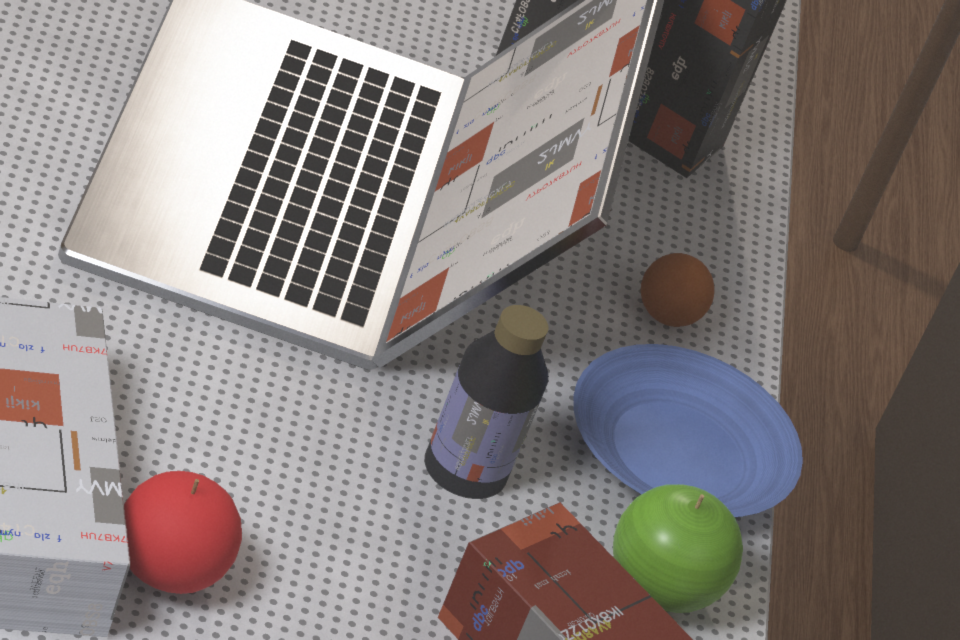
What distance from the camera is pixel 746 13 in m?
2.42

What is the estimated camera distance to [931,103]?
4.04 meters

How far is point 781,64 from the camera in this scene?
2643mm

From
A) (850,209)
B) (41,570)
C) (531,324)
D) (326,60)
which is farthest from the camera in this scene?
(850,209)

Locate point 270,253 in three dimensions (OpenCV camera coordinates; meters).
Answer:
(-0.135, -0.043, 2.302)

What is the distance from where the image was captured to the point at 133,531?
2.04 metres

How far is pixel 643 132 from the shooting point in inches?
98.76

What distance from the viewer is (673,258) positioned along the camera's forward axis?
236.1 cm

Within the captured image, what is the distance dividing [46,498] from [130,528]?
0.06 meters

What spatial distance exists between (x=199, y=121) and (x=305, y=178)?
8.2cm

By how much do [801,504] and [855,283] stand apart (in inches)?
14.37

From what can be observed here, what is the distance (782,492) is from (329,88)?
1.445 feet

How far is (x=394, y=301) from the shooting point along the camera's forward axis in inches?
90.47

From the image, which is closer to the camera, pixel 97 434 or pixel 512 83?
pixel 97 434

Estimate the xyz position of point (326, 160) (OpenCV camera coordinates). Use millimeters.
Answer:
(-103, -107, 2387)

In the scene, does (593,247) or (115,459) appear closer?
(115,459)

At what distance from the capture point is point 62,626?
79.64 inches
